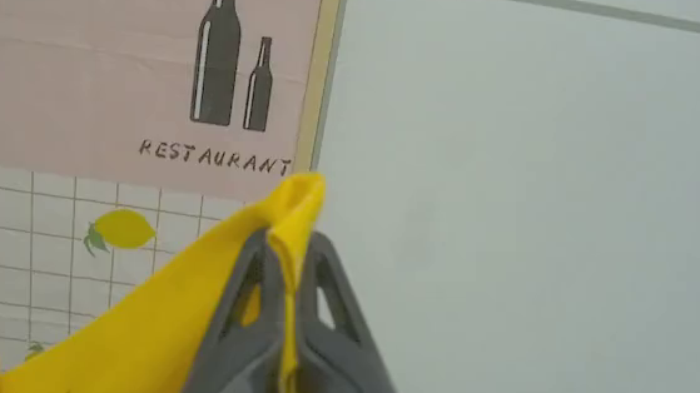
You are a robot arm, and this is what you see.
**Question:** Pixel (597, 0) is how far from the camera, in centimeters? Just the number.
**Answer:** 84.9

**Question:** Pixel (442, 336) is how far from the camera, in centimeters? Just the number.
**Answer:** 99.7

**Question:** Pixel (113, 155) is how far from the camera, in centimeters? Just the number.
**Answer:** 67.9

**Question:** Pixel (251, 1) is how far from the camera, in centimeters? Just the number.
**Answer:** 64.7

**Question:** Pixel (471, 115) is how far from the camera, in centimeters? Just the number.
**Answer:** 88.0

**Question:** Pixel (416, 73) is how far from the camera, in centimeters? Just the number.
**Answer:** 85.0

